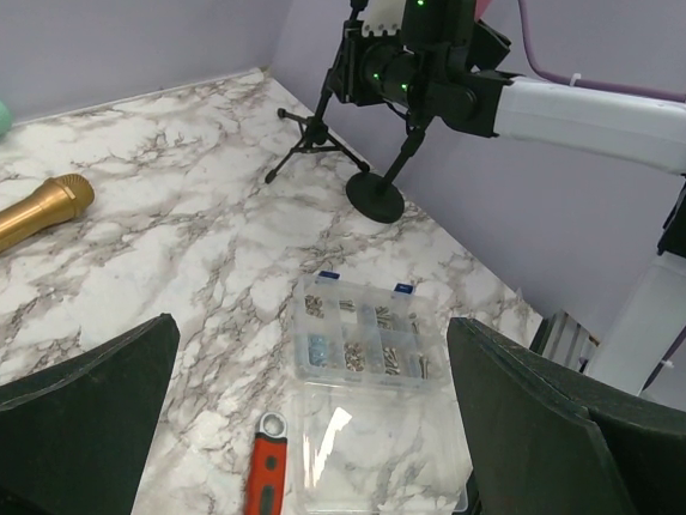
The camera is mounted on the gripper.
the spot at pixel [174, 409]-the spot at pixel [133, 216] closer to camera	spot at pixel [174, 409]
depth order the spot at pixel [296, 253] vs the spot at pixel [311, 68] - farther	spot at pixel [311, 68]
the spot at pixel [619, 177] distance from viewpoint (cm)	71.4
